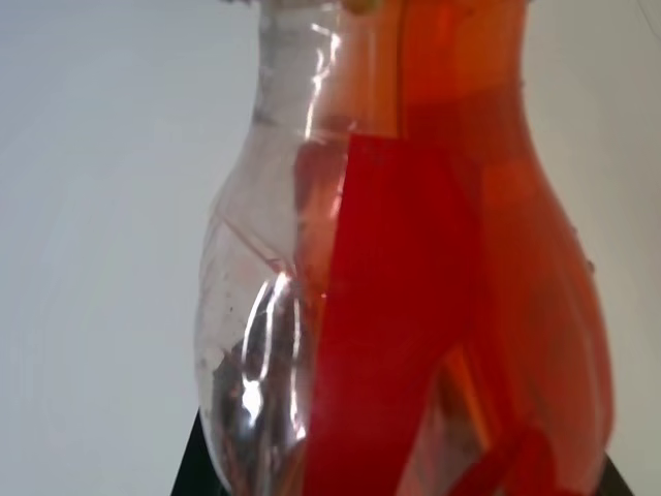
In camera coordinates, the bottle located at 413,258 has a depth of 0.195 metres.
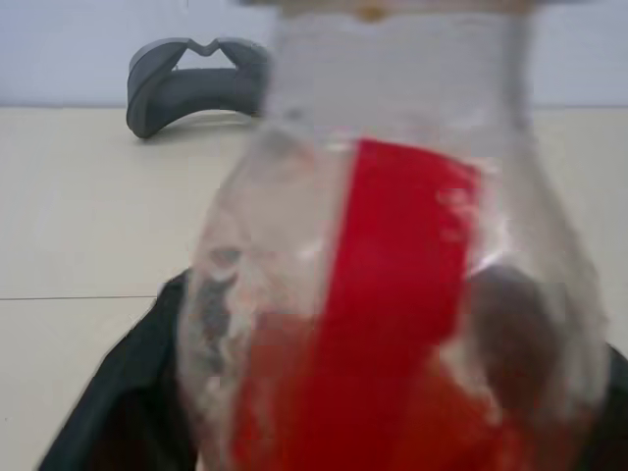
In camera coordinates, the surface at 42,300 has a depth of 0.208 metres.
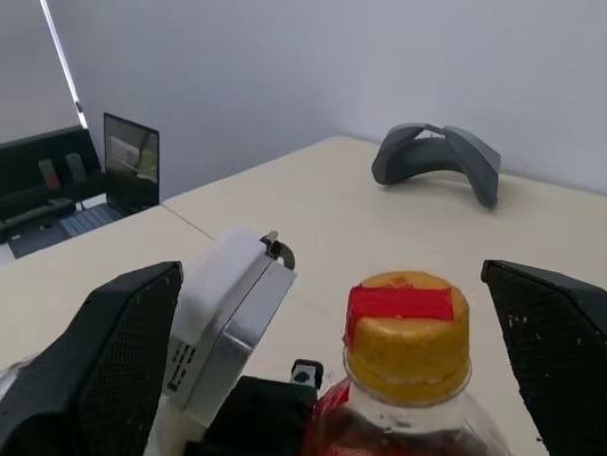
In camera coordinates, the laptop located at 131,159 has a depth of 0.895 metres.
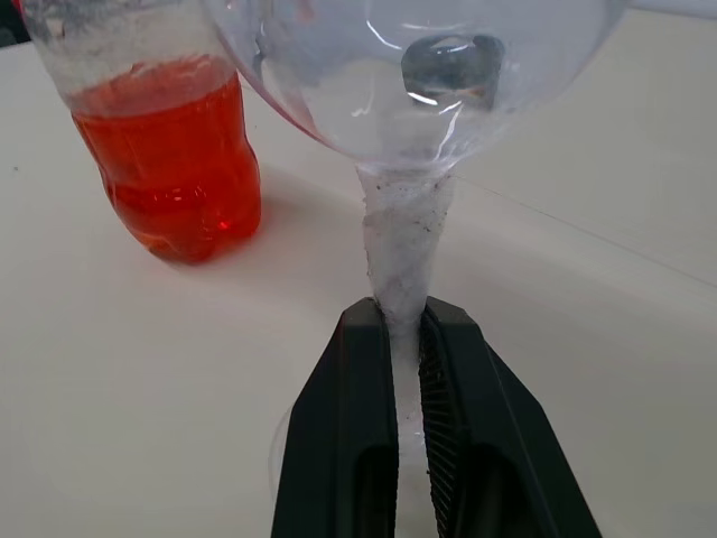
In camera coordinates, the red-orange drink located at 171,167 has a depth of 0.168 metres.
